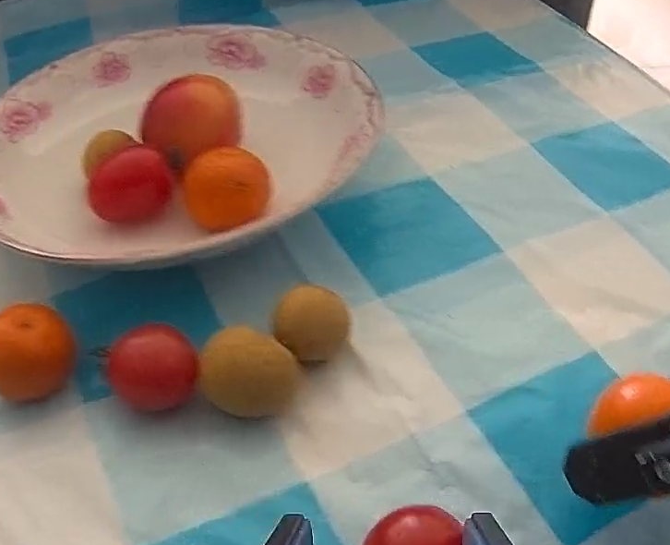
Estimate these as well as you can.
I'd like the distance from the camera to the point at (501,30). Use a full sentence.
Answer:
The camera is separated from the point at (501,30) by 41.5 cm.
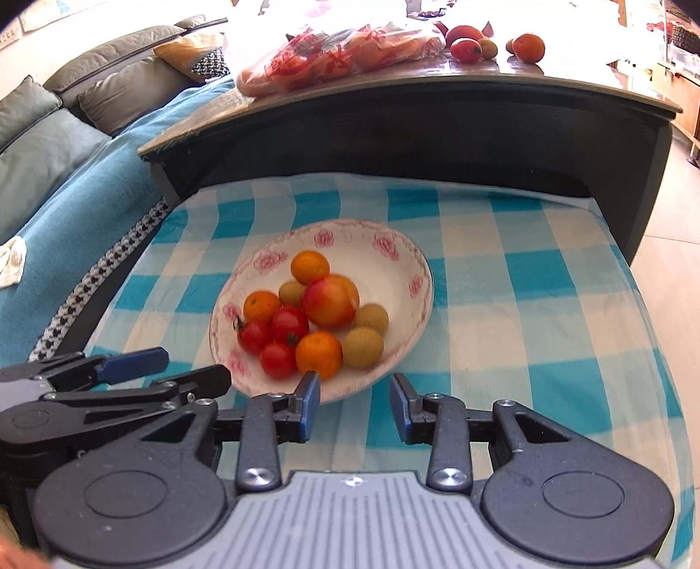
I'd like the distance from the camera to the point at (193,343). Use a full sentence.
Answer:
The camera is separated from the point at (193,343) by 29.3 cm.
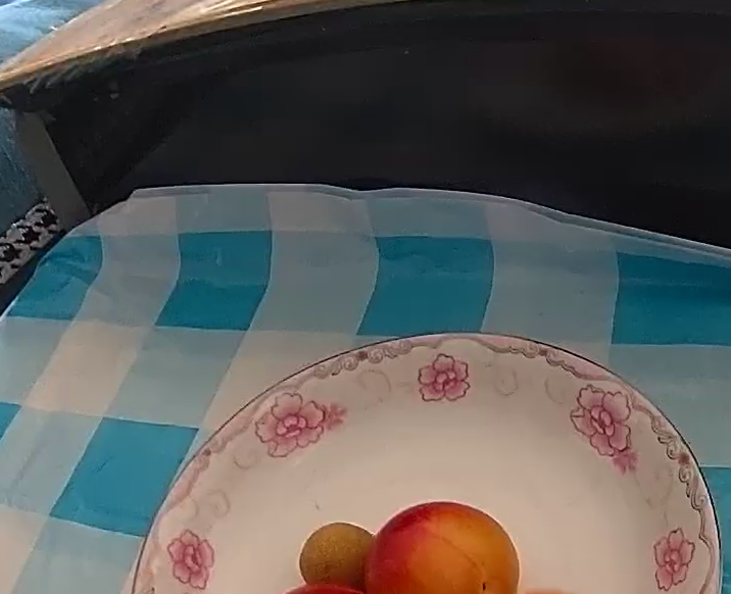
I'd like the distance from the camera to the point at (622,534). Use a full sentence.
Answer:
The camera is separated from the point at (622,534) by 22.0 cm.
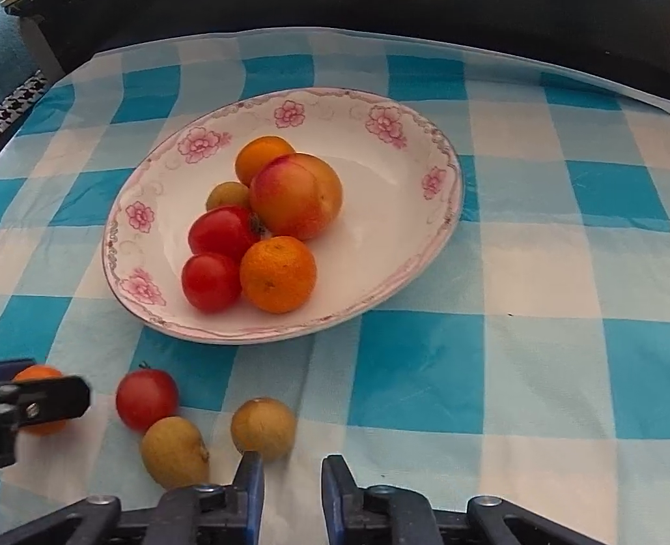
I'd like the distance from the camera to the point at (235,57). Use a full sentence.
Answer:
The camera is separated from the point at (235,57) by 35.9 cm.
